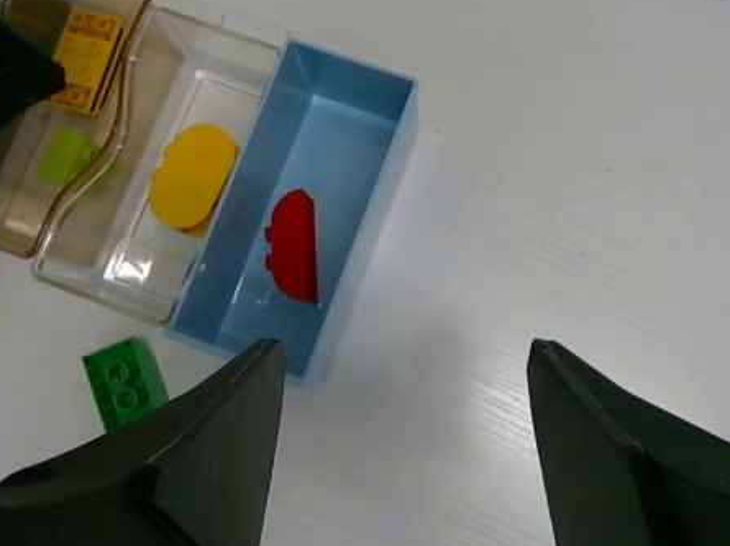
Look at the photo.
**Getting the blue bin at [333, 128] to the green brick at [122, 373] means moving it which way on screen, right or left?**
left

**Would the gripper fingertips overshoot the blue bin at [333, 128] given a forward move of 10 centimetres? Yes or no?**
No.

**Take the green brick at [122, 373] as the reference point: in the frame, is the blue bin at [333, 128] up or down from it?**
up

